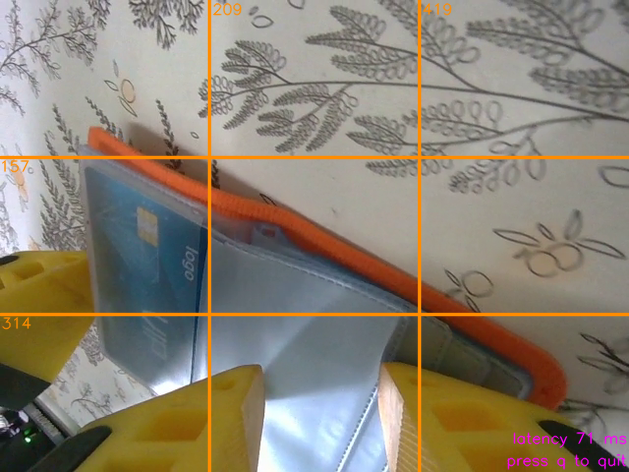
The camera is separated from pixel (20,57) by 16 cm.
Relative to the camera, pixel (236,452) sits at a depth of 7 cm.
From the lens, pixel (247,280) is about 10 cm away.
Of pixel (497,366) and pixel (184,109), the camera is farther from pixel (184,109).
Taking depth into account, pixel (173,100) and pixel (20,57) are 10 cm apart.
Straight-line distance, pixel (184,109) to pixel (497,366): 10 cm.
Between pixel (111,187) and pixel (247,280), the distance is 5 cm.
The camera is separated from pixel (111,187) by 11 cm.
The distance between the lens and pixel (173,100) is 11 cm.
